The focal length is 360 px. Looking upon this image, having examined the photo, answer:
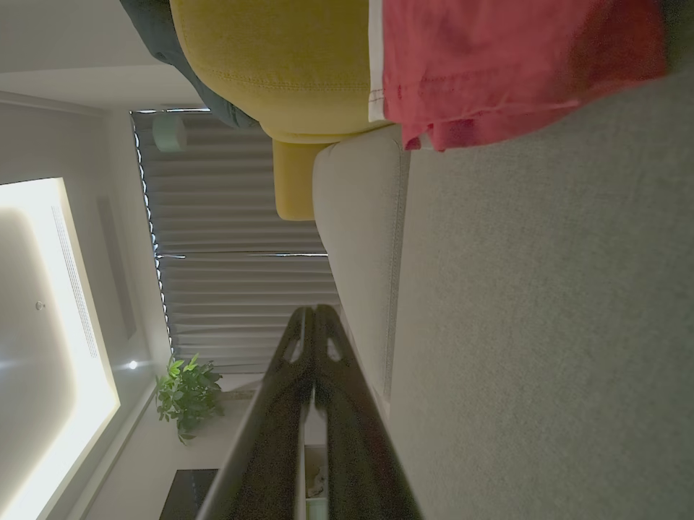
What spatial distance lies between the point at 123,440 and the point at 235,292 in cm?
190.6

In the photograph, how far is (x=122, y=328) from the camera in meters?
3.575

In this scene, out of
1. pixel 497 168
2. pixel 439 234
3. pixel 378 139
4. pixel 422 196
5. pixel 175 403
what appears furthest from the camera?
pixel 175 403

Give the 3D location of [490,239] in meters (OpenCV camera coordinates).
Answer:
(0.084, -0.012, 0.221)

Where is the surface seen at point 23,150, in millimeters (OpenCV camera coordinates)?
(-2264, -782, 2299)

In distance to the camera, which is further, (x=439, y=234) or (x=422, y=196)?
(x=422, y=196)

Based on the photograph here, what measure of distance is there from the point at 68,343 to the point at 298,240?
7.737 feet

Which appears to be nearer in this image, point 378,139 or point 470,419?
point 470,419

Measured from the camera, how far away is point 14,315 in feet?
6.900

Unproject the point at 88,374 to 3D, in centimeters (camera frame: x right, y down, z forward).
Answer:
(-225.9, 99.7, 282.2)

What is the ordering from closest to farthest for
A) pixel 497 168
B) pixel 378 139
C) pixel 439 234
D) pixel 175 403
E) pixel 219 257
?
1. pixel 497 168
2. pixel 439 234
3. pixel 378 139
4. pixel 175 403
5. pixel 219 257

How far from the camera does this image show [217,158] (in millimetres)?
3609

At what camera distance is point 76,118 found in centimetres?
293.9

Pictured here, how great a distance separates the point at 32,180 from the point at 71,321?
44.50 inches

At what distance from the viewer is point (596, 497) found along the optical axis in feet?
0.481

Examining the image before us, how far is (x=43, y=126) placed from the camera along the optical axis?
2.510 meters

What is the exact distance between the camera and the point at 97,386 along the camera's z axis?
292.7 centimetres

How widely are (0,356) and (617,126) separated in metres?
2.993

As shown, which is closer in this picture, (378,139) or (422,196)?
(422,196)

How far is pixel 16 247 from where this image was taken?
2146 mm

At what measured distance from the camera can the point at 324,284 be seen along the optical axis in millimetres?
4139

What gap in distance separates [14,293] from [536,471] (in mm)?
3003

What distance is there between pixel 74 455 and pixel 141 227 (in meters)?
2.238
